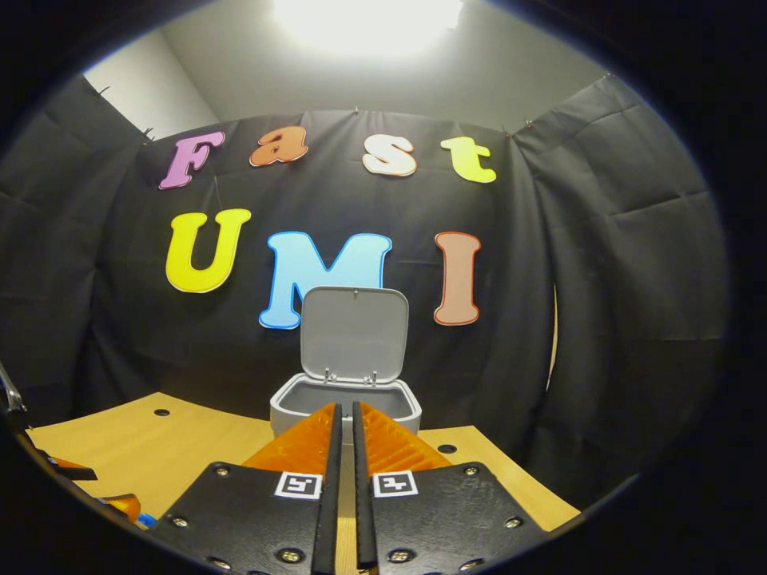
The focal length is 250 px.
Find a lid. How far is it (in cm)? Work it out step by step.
Position in the image: (353, 316)
Edge pixels: (301, 332), (406, 337)
Size in pixels = √((406 - 301)² + (337 - 332)²) = 105 px
True size ≈ 18.8 cm
Distance = focal length · true size / size in pixels = 250 · 18.8 / 105 = 44.8 cm
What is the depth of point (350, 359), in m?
0.450
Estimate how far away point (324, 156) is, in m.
0.730
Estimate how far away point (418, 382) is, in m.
0.679
